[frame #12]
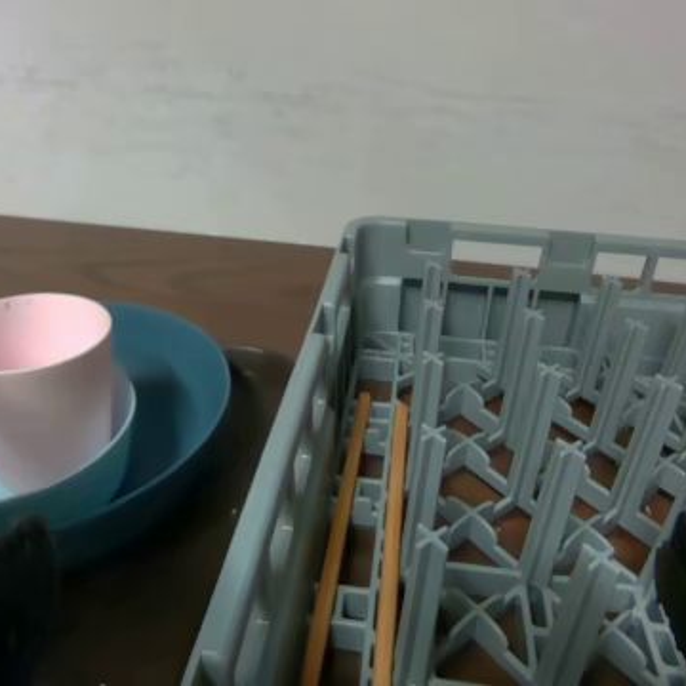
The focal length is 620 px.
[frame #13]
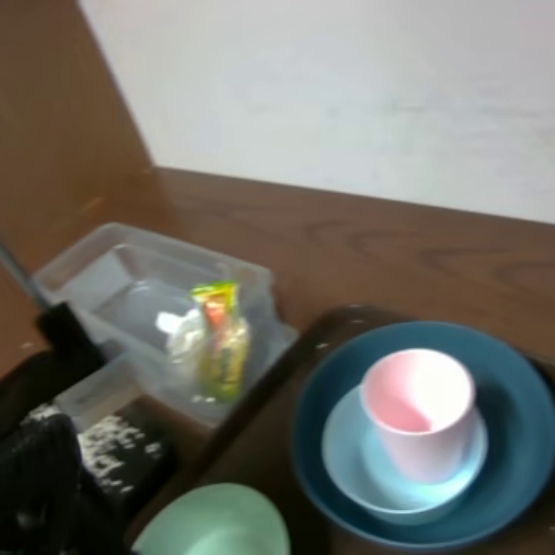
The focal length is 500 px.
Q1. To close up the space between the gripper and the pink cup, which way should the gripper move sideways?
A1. right

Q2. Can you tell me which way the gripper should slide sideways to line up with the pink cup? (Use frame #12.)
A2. left

